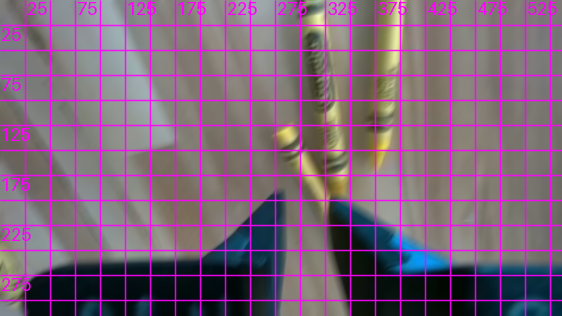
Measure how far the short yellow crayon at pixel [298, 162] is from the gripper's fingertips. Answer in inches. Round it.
1 in

